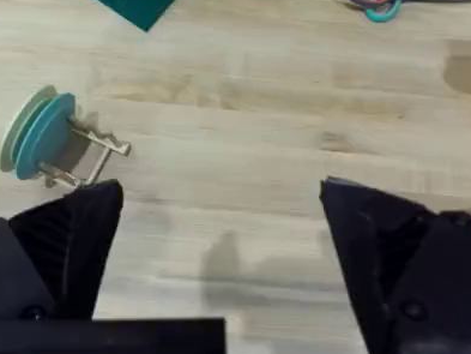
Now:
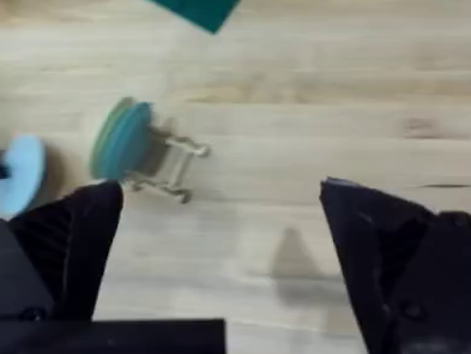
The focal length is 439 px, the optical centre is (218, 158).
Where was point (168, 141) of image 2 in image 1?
[88, 136]
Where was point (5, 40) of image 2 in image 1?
out of view
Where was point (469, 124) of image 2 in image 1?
[377, 141]
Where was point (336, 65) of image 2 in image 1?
[262, 75]
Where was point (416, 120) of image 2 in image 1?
[332, 134]
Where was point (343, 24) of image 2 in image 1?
[271, 37]
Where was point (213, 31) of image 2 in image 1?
[145, 29]
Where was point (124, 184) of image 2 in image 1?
[38, 178]
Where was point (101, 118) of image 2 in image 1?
[16, 106]
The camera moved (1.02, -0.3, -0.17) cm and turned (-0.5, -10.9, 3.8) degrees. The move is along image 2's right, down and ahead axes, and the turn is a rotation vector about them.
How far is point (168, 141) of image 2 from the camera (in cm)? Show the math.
Match in image 1: (88, 136)
Lens distortion: small
With the camera's turn undone = (88, 136) rotated by (0.5, 10.9, -3.8) degrees = (174, 139)
Parallax in x = 174 − 168 = 6 px, too small to triangulate
Estimated depth ≈ 59.3 cm
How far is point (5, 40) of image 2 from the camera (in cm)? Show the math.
Match in image 1: out of view, so can't triangulate
Estimated depth ≈ 70.3 cm
